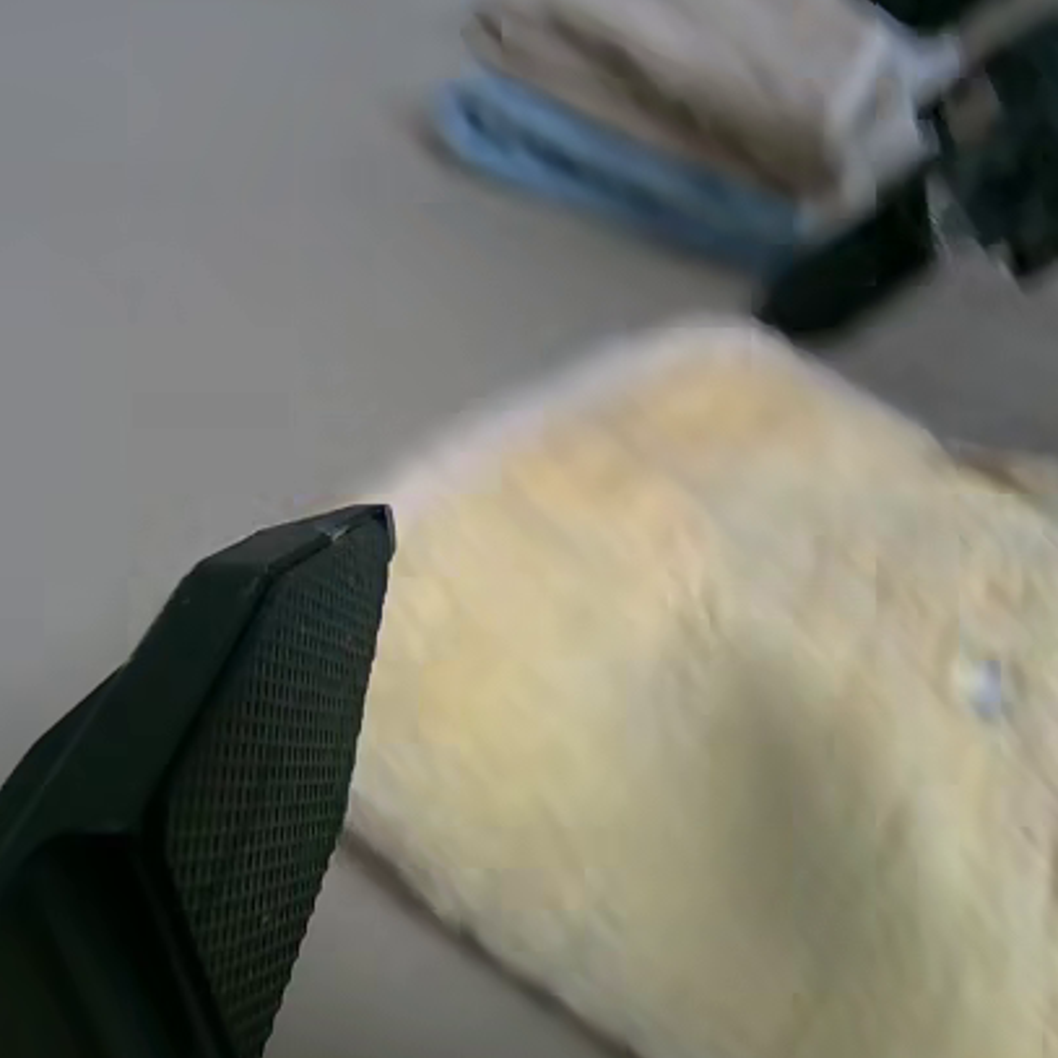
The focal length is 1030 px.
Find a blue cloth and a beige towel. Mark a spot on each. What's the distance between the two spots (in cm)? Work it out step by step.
Blue cloth: at (503, 126), depth ≈ 38.2 cm
Beige towel: at (734, 61), depth ≈ 35.4 cm
Gap across the image ≈ 8.4 cm
Depth gap = 38.2 - 35.4 = 2.8 cm
Total distance = √(gap across the image² + depth gap²) = √(8.4² + 2.8²) = 8.9 cm
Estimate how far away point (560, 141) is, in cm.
37.7
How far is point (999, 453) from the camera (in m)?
0.302
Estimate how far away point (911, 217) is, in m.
0.283
